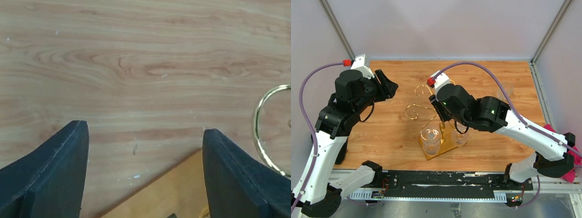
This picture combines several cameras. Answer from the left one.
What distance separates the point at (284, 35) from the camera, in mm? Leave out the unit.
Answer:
707
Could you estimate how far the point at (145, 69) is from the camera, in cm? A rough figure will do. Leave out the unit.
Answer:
57
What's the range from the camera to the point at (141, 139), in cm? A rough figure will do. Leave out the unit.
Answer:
55
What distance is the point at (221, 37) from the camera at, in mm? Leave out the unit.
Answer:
646
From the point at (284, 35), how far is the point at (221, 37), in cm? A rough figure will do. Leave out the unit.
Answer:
14
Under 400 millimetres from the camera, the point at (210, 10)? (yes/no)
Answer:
No.
